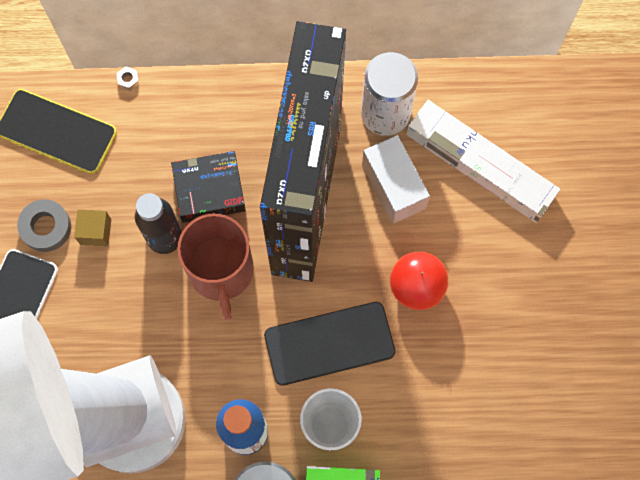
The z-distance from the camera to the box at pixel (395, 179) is 4.5 ft.
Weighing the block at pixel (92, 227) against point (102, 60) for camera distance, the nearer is the block at pixel (92, 227).
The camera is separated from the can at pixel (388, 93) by 4.3 ft.
